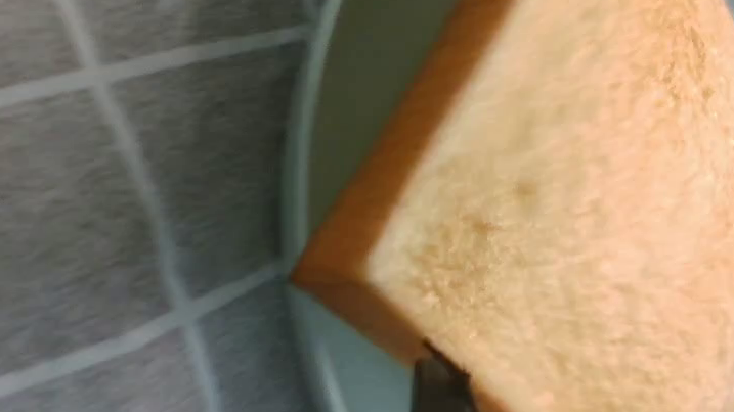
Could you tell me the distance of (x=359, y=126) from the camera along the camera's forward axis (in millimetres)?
168

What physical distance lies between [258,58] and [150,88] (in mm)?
22

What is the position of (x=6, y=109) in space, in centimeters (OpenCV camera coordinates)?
(-4.8, -1.3, 12.2)

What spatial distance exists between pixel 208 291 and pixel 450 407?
0.056 meters

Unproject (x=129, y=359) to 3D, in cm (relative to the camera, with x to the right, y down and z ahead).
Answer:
(-3.4, 2.2, 13.2)

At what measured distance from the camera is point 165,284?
0.454 feet

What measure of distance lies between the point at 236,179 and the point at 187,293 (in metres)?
0.021

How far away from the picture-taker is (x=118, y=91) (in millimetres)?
134

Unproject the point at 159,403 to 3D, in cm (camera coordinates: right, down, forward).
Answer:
(-3.1, 2.9, 13.6)

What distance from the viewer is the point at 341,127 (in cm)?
16.5

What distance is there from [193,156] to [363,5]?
1.86 inches

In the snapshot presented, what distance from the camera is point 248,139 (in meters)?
0.152

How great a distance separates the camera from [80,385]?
12.7 centimetres

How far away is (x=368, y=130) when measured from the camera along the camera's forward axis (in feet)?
0.553

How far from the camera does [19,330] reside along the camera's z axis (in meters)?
0.122

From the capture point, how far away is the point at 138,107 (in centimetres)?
13.6
